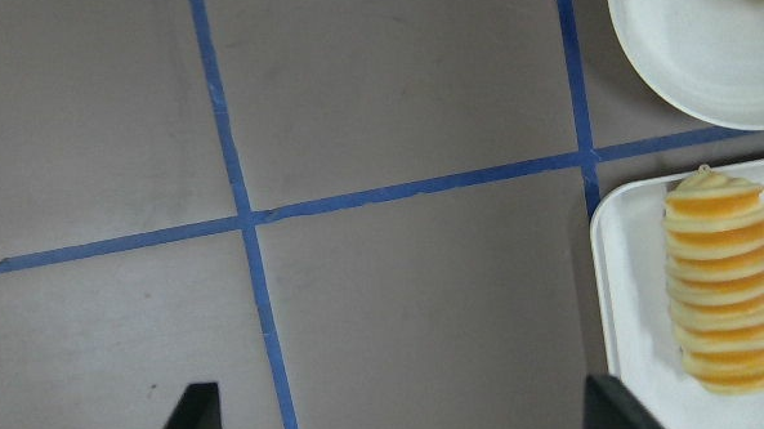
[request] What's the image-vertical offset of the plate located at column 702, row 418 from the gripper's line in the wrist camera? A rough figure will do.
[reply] Down by 144 millimetres.
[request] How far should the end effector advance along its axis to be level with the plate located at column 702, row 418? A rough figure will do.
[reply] 253 millimetres.
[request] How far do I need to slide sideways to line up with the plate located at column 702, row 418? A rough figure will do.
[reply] Right by 237 millimetres.
